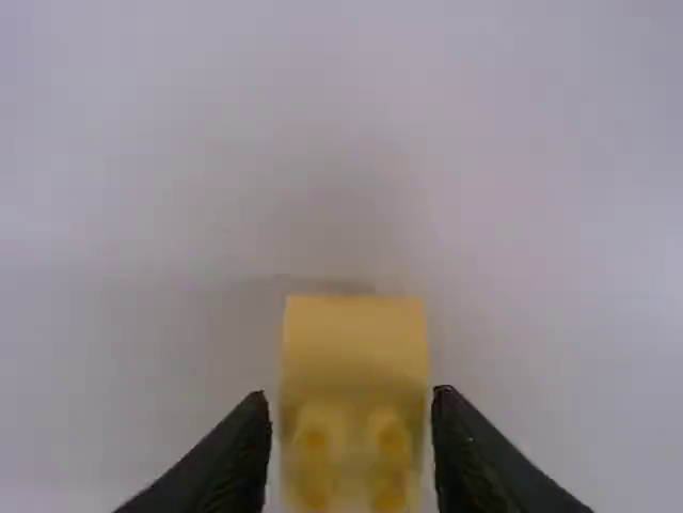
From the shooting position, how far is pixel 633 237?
115 mm

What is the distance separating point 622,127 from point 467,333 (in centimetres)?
7.0

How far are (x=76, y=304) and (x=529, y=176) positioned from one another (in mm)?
132

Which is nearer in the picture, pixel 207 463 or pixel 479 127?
pixel 207 463

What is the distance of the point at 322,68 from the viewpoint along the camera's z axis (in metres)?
0.109

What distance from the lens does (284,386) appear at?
8.0cm

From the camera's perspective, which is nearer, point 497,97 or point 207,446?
point 207,446

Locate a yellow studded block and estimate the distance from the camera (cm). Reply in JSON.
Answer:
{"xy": [354, 358], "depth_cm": 8.1}

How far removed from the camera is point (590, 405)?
0.123m

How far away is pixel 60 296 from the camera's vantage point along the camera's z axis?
11.7 centimetres

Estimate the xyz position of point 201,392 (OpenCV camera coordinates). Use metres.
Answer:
(-0.044, 0.039, 0.122)

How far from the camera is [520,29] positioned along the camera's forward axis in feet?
0.352

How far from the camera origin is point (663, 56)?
0.108 meters

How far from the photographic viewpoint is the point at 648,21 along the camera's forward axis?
0.352 feet

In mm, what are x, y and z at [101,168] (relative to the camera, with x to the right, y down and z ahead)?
(-68, -25, 112)

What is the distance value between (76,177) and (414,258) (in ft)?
0.313

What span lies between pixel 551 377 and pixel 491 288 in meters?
0.033
